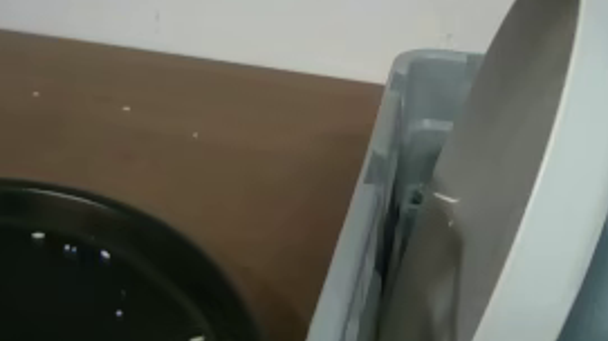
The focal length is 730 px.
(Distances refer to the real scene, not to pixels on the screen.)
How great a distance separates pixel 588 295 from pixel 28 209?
0.310m

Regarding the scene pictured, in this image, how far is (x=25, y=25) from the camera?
71.9 centimetres

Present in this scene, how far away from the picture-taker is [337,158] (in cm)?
52.4

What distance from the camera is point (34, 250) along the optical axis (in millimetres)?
410

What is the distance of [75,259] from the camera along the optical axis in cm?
40.5

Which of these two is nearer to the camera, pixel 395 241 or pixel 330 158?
pixel 395 241

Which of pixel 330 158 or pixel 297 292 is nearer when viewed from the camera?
pixel 297 292

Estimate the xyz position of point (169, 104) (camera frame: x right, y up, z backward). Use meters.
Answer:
(-0.107, 0.053, -0.592)

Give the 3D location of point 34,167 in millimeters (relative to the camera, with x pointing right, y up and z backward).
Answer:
(-181, 2, -500)

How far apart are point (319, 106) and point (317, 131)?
0.139ft

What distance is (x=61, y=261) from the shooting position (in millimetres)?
403

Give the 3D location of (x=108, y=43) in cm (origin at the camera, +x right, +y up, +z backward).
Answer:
(-18.4, 12.1, -70.0)

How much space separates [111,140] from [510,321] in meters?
0.422

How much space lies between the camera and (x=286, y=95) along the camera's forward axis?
0.613m

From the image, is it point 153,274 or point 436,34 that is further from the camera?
point 436,34

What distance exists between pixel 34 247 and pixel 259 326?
15.0cm

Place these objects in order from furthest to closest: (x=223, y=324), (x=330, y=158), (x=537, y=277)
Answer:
1. (x=330, y=158)
2. (x=223, y=324)
3. (x=537, y=277)

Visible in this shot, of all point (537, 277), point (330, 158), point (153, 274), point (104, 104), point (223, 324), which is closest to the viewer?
point (537, 277)

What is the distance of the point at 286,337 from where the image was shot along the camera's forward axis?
1.194 ft

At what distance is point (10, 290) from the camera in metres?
0.381

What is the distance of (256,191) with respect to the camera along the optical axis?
482 mm

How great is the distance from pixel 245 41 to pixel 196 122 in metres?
0.128

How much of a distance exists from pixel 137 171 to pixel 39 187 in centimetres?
8.0
